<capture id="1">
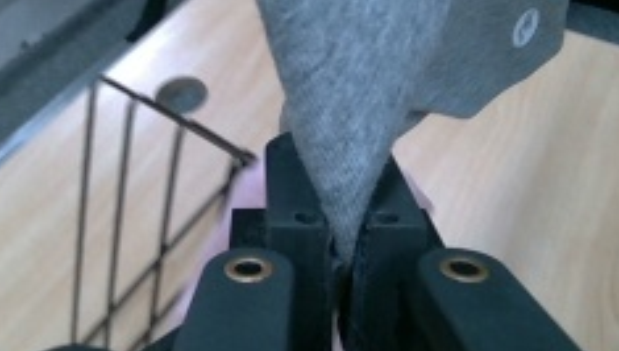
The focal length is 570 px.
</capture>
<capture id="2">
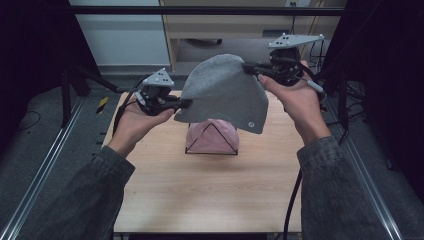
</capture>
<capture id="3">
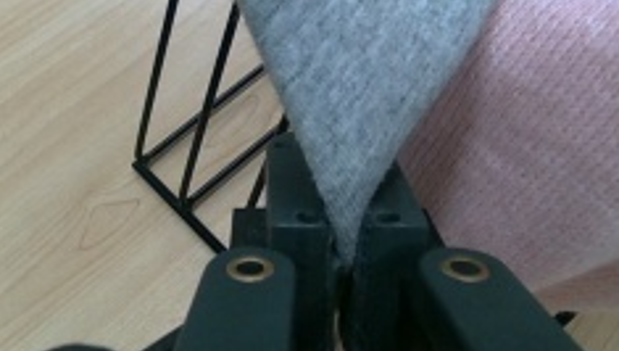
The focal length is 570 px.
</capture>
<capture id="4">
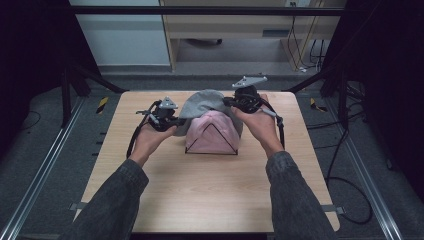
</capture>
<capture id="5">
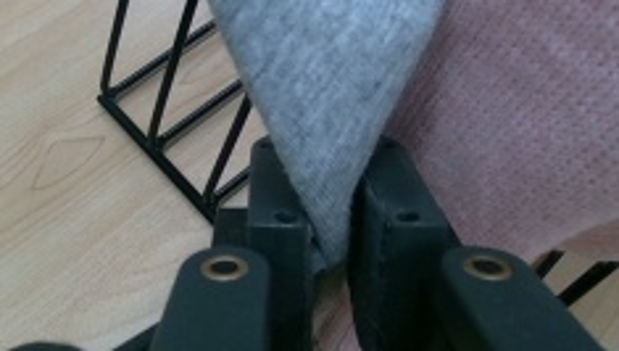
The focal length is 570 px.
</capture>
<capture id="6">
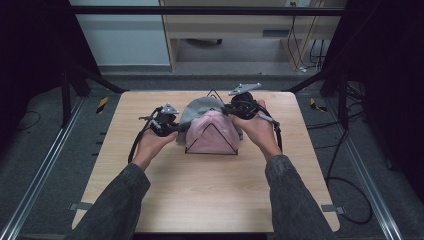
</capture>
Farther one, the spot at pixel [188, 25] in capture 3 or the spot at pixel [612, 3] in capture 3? the spot at pixel [188, 25] in capture 3
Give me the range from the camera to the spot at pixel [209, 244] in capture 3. 22.9 cm
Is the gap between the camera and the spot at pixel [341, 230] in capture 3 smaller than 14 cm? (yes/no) yes
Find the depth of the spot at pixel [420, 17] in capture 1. 8.5 cm
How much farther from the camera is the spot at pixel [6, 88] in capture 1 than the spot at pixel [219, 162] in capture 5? 113.8 cm
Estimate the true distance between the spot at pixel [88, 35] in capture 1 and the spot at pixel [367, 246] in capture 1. 153.0 cm
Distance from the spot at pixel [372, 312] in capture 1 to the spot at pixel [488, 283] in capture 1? 1.9 cm
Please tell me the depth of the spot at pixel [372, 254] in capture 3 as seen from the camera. 8.0 cm
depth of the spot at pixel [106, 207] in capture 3 23.8 cm
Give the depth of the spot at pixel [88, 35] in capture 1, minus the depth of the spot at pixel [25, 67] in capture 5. 122.1 cm
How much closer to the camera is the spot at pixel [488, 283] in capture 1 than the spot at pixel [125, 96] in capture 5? 14.7 cm
